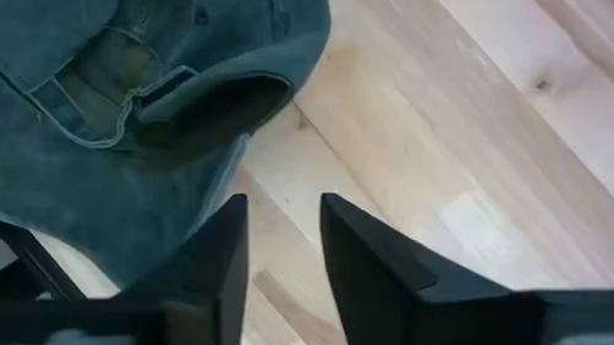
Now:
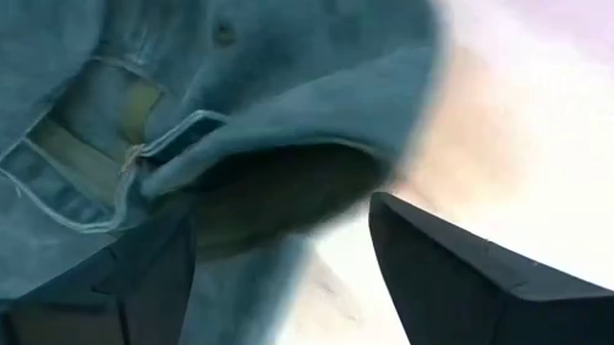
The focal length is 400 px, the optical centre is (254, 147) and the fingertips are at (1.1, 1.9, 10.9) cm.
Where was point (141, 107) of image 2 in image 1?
[136, 63]
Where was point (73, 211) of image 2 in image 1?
[83, 133]
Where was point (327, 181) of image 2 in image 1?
[257, 103]
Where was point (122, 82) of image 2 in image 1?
[124, 46]
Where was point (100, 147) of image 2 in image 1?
[102, 91]
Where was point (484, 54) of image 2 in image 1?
[362, 47]
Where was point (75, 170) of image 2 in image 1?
[82, 106]
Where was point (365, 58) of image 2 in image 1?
[288, 39]
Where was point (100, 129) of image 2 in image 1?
[102, 78]
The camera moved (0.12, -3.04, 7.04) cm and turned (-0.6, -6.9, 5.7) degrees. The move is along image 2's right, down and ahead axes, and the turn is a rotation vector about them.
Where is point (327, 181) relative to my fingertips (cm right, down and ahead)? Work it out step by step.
Match in image 1: (257, 103)
Lens distortion: small
Without the rotation = (257, 103) rotated by (0.6, 6.9, -5.7) degrees = (301, 96)
Disparity in y = 96 − 181 = -85 px
Pixels from centre = 96 − 147 = -51 px
Depth = (focal length × move down − pixels from centre × move ahead) ÷ disparity = (400 × (-3.04) − (-51) × 7.04) ÷ (-85) = (-1216 − (-359.04)) ÷ (-85) = -856.96 ÷ (-85) = 10.1 cm
Right of the camera = (x − centre x) × depth ÷ focal length = (327 − 254) × 10.1 ÷ 400 = 1.8 cm
Down from the camera = (y − centre y) × depth ÷ focal length = (181 − 147) × 10.1 ÷ 400 = 0.9 cm
From the fingertips = (right, down, depth) − fingertips = (1.8, 0.9, 10.1) − (1.1, 1.9, 10.9) = (0.7, -1.0, -0.8) cm
Between the fingers? maybe
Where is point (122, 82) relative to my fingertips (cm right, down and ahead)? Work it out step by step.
Match in image 1: (124, 46)
Lens distortion: small
Without the rotation = (124, 46) rotated by (0.6, 6.9, -5.7) degrees = (166, 56)
Disparity in x = 166 − 122 = 44 px
Pixels from centre = 166 − 254 = -88 px
Depth = (focal length × move right − pixels from centre × move ahead) ÷ disparity = (400 × 0.12 − (-88) × 7.04) ÷ 44 = (48 − (-619.52)) ÷ 44 = 667.52 ÷ 44 = 15.2 cm
Right of the camera = (x − centre x) × depth ÷ focal length = (122 − 254) × 15.2 ÷ 400 = -5.0 cm
Down from the camera = (y − centre y) × depth ÷ focal length = (82 − 147) × 15.2 ÷ 400 = -2.5 cm
From the fingertips = (right, down, depth) − fingertips = (-5.0, -2.5, 15.2) − (1.1, 1.9, 10.9) = (-6.1, -4.4, 4.3) cm
Between the fingers? no
